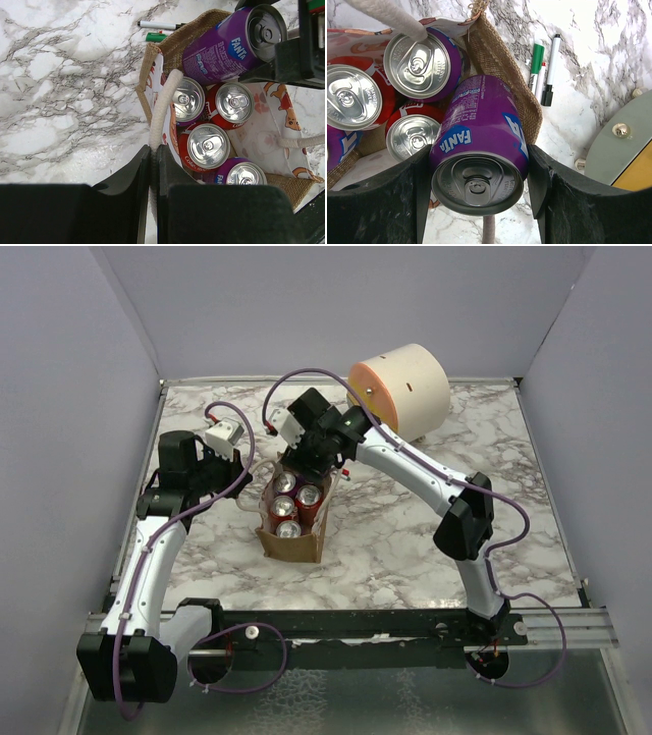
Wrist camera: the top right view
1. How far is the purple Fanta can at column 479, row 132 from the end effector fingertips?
roughly 3.9 centimeters
